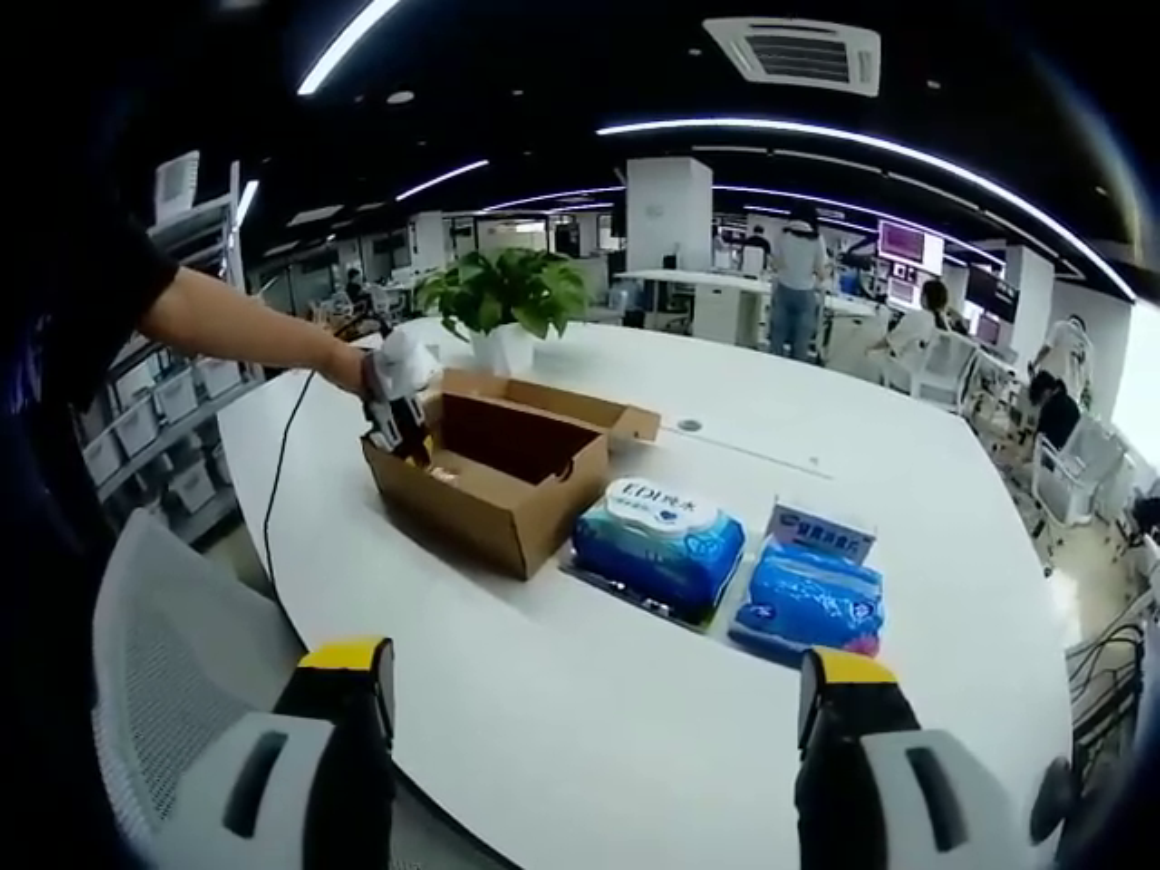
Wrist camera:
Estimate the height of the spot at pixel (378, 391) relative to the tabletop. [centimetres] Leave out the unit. 15.9
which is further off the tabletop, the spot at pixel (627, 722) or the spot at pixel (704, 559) spot at pixel (704, 559)
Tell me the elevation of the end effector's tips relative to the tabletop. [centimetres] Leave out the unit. 17.0
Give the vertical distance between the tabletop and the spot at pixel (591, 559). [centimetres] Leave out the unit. 1.6
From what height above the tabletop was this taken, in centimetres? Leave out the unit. 28.7
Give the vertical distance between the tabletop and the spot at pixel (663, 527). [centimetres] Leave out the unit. 6.9
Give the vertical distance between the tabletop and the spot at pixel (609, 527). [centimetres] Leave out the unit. 5.4
